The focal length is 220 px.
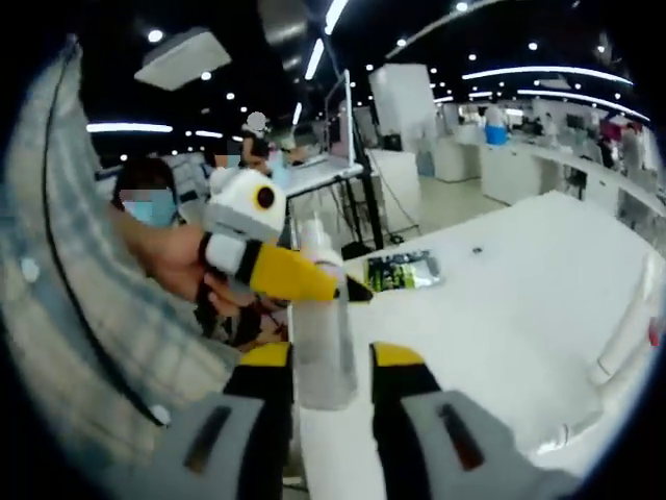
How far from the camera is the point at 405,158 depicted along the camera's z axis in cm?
174.1

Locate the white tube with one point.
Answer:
[630, 323]

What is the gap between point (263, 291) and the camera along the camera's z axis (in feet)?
0.37

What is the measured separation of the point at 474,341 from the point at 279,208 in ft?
0.98

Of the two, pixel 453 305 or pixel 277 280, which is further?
pixel 453 305

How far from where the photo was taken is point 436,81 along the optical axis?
12.399 ft

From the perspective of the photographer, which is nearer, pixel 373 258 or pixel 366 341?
pixel 366 341

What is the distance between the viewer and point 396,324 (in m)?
0.30

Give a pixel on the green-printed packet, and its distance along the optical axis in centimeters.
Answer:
[401, 271], 40.6 centimeters

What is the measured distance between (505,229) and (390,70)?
14.452 feet

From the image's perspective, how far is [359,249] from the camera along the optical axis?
1.66 m

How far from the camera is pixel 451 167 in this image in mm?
2952

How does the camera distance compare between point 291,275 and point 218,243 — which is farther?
point 218,243

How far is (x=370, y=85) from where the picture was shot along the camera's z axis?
391.9 centimetres

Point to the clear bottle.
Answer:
[325,344]

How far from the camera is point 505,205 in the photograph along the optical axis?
202.2 cm

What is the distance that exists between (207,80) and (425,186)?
4028 mm

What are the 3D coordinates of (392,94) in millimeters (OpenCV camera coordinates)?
(1174, -2990, 3363)

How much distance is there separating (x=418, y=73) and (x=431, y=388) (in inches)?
199.22

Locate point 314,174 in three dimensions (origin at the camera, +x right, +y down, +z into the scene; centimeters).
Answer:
(-4.7, -19.4, 55.5)
